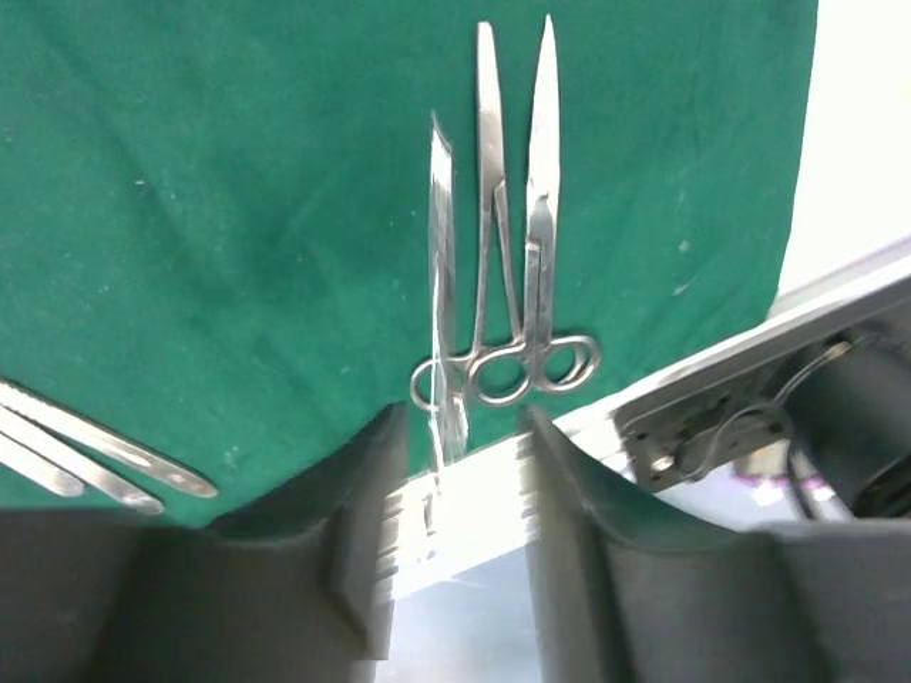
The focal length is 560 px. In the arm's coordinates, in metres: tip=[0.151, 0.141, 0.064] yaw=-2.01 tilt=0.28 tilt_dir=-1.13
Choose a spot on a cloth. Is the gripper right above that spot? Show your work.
Cloth: pixel (214, 162)
Where the gripper would land: (432, 299)
Offset right in the picture ≈ -0.059 m
Offset up in the picture ≈ 0.053 m
Picture right, in the arm's axes = (cos(yaw), sin(yaw)) = (cos(-2.01), sin(-2.01)) = (-0.425, -0.905)
Picture up, in the arm's axes = (-sin(yaw), cos(yaw)) = (0.905, -0.425)
Move = offset right × picture right + offset up × picture up = -0.059 × (-0.425, -0.905) + 0.053 × (0.905, -0.425) = (0.073, 0.031) m
Target = tip + move = (0.151, 0.141) + (0.073, 0.031) = (0.224, 0.172) m
Length of the move = √(0.073² + 0.031²) = 0.079 m
Lined up (within 0.02 m)? 0.079 ≥ 0.02, so no
